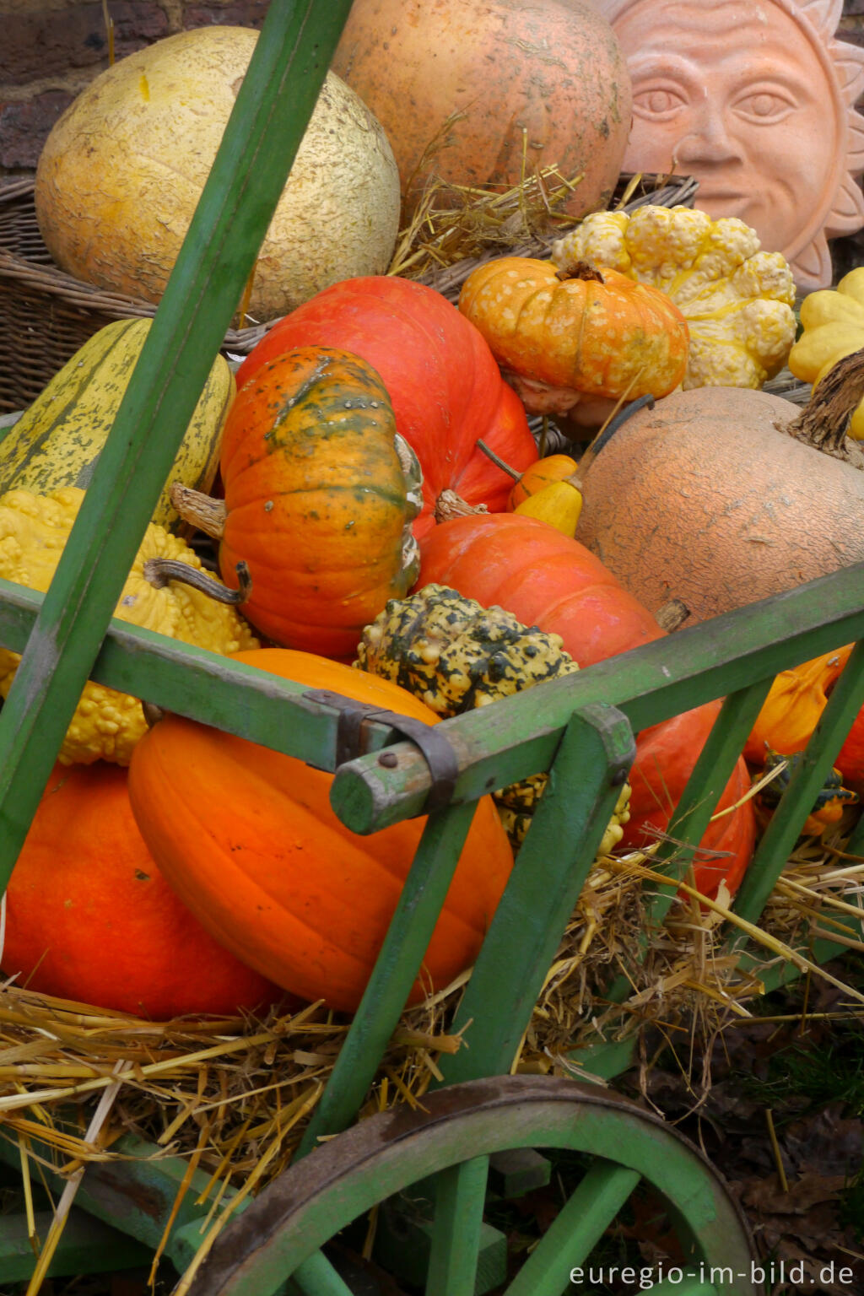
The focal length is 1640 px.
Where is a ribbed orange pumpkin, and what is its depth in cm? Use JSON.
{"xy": [300, 848], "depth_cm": 86.0}
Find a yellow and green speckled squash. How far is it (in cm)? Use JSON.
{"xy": [472, 674], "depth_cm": 99.3}
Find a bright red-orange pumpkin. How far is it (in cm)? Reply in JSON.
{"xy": [592, 638], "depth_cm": 108.5}
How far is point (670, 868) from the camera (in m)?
0.986
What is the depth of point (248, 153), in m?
0.748
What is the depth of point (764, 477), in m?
1.260
